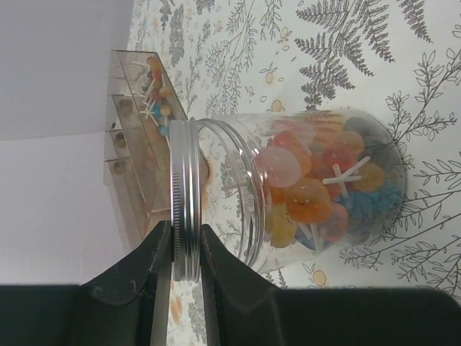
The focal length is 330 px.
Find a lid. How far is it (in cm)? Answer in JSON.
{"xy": [183, 129], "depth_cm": 14.2}
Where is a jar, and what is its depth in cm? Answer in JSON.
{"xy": [300, 187], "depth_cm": 15.2}
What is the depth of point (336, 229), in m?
0.16
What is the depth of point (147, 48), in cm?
51.8
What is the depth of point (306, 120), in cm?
17.2
